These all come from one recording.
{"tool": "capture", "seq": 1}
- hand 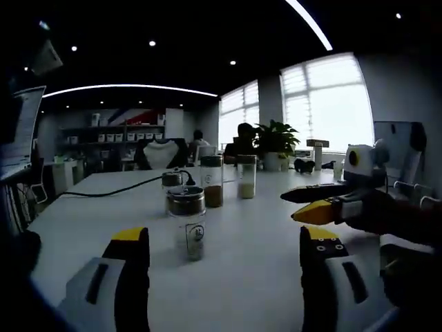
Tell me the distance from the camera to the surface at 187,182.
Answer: approx. 1.7 ft
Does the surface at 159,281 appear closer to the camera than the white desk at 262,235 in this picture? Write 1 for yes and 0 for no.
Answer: 1
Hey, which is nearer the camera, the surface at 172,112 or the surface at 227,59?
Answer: the surface at 227,59
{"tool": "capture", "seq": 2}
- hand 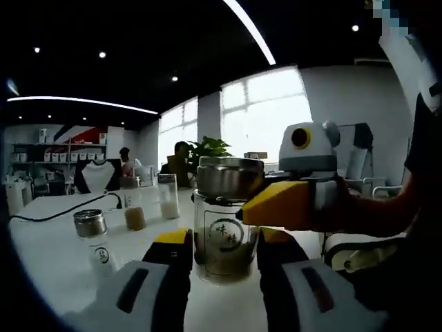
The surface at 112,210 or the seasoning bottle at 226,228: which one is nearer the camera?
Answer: the seasoning bottle at 226,228
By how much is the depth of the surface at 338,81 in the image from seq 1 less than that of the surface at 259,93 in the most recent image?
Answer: 2.9 ft
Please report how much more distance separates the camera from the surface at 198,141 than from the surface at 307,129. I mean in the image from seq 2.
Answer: approx. 9.8 ft
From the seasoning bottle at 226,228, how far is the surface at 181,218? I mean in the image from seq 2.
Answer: approx. 1.1 ft
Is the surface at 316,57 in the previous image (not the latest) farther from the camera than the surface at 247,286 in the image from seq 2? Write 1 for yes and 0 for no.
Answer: 1
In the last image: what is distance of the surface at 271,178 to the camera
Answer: approx. 0.5 ft
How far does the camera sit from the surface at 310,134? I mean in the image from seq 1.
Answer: approx. 7.1 ft
